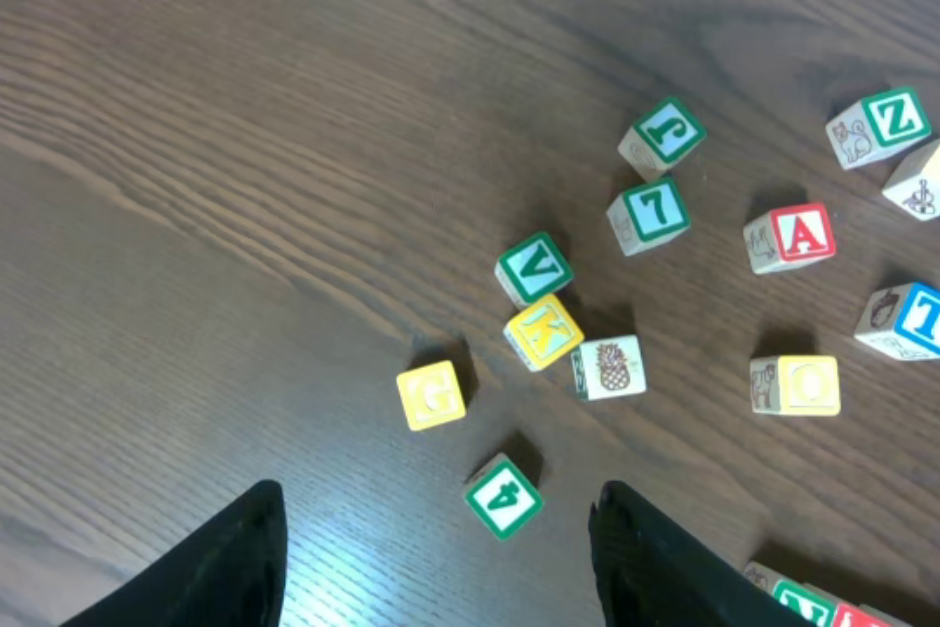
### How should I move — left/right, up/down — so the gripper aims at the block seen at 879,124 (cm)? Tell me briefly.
Move 24.1 centimeters right and 3.1 centimeters up.

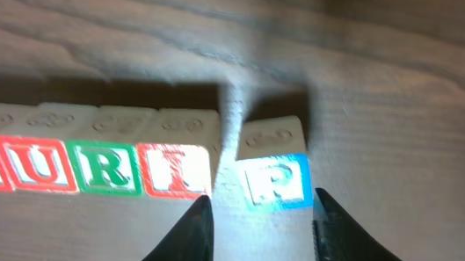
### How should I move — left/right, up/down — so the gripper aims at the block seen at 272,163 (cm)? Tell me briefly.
Move 0.7 centimeters right and 0.3 centimeters up.

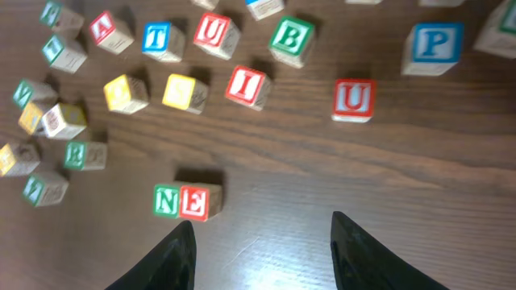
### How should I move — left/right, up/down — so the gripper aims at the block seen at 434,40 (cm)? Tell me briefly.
Move 13.2 centimeters right and 6.1 centimeters up.

